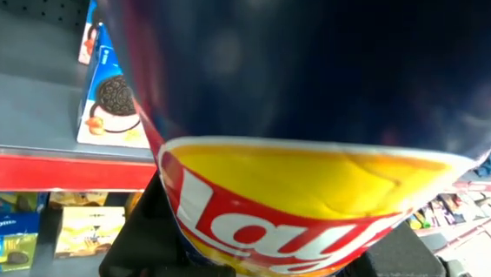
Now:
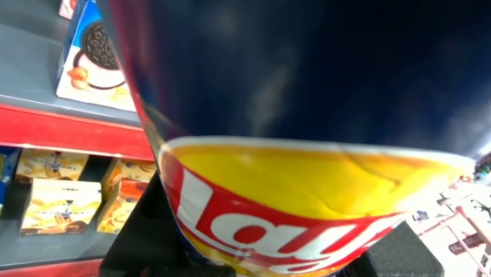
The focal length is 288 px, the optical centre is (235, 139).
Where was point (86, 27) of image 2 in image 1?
[98, 83]
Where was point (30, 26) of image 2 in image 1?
[53, 77]
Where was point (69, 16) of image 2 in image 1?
[87, 62]
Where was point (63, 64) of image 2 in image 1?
[81, 115]
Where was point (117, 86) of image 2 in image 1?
[130, 129]
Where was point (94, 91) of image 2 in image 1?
[110, 135]
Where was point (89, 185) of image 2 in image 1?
[113, 209]
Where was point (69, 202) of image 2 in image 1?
[97, 227]
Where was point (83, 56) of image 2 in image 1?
[98, 107]
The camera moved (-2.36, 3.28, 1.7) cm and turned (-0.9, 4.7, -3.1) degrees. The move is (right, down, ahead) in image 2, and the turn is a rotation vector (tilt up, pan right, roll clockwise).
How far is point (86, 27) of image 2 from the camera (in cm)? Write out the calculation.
Same point in image 1: (98, 83)
Lens distortion: small
Without the rotation = (98, 83) rotated by (0.9, -4.7, 3.1) degrees = (71, 67)
Parallax in y = 67 - 27 = 40 px
Pixels from centre = 67 - 139 = -72 px
Depth = (focal length × move down - pixels from centre × move ahead) / parallax = (288 × 3.28 - (-72) × 1.7) / 40 = (944.64 - (-122.4)) / 40 = 1067.04 / 40 = 26.7 cm
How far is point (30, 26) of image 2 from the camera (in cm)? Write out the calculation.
Same point in image 1: (53, 77)
Lens distortion: small
Without the rotation = (53, 77) rotated by (0.9, -4.7, 3.1) degrees = (21, 57)
Parallax in y = 57 - 26 = 31 px
Pixels from centre = 57 - 139 = -82 px
Depth = (focal length × move down - pixels from centre × move ahead) / parallax = (288 × 3.28 - (-82) × 1.7) / 31 = (944.64 - (-139.4)) / 31 = 1084.04 / 31 = 35.0 cm
